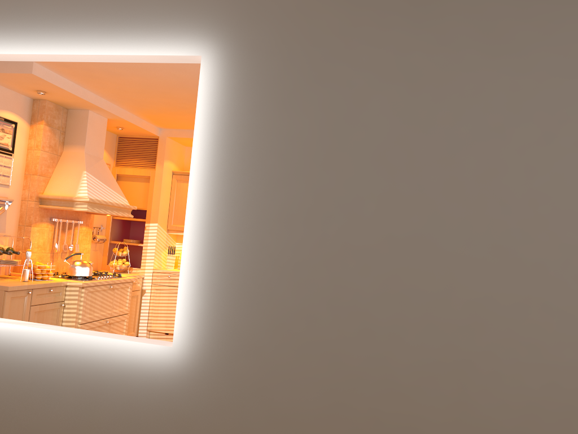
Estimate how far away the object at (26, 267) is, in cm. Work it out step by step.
Edges: (27, 250), (26, 281)
Actual size ≈ 27.4 cm
Apparent size = √((27 − 26)² + (281 − 250)²) = 31 px
Focal length ≈ 500 px
Distance from the camera = focal length × actual size / apparent size = 500 × 27.4 / 31 = 441.9 cm
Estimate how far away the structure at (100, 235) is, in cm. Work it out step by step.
Edges: (100, 225), (100, 243)
Actual size ≈ 20.9 cm
Apparent size = 243 − 225 = 18 px
Distance from the camera = focal length × actual size / apparent size = 500 × 20.9 / 18 = 580.6 cm
